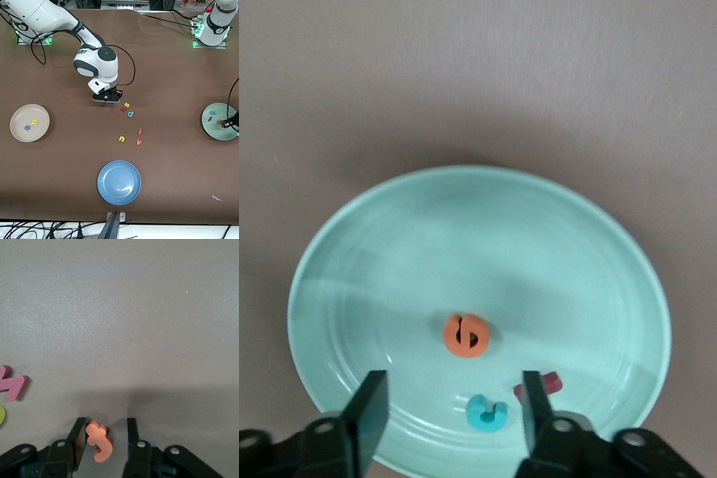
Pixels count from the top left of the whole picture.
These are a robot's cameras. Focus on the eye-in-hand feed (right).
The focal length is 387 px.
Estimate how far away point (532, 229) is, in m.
0.196
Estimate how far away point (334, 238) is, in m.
0.190
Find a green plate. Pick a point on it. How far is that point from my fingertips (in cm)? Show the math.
Where the fingertips would meet: pixel (453, 388), depth ≈ 16.4 cm
Green plate: pixel (405, 249), depth ≈ 20.7 cm
Ahead = object depth - fingertip depth = 20.7 - 16.4 = 4.3 cm
Right of the fingertips ≈ -2.8 cm
Down from the fingertips ≈ -5.9 cm
Distance = √(ahead² + right² + down²) = √(4.3² + (-2.8)² + (-5.9)²) = 7.8 cm
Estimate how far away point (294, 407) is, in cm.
25.9
